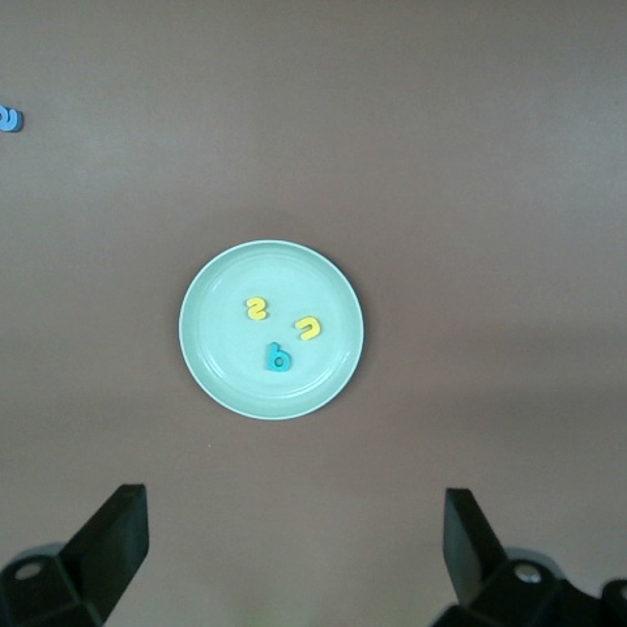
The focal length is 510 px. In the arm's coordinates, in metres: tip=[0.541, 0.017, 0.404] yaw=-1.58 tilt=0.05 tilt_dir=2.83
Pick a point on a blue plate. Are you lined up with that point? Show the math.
Blue plate: at (271, 314)
Spot straight below the gripper: (325, 311)
Gap right in the picture: about -0.060 m
Gap up in the picture: about -0.004 m
Picture right, in the arm's axes = (cos(yaw), sin(yaw)) = (cos(-1.58), sin(-1.58)) = (-0.009, -1.000)
Picture up, in the arm's axes = (-sin(yaw), cos(yaw)) = (1.000, -0.009)
Move = gap right * picture right + gap up * picture up = -0.060 * (-0.009, -1.000) + (-0.004) * (1.000, -0.009) = (-0.003, 0.060) m
Goal = tip + move = (0.541, 0.017) + (-0.003, 0.060) = (0.538, 0.077) m
Distance to move = sqrt((-0.003)^2 + 0.060^2) = 0.060 m
Lined up (within 0.02 m)? 0.060 >= 0.02, so no
